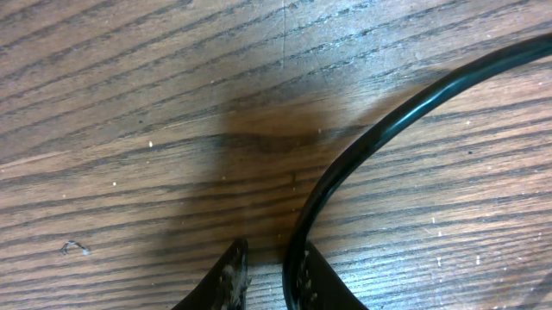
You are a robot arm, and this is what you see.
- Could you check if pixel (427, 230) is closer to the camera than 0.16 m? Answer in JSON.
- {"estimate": true}
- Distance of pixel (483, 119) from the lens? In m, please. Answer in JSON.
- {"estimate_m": 0.086}
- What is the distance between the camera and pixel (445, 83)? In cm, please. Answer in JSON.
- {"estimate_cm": 8.3}
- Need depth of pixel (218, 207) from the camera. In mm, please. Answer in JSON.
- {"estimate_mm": 95}
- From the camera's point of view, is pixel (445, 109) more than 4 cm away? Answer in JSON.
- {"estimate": true}
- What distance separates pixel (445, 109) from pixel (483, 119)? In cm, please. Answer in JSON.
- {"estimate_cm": 1.2}
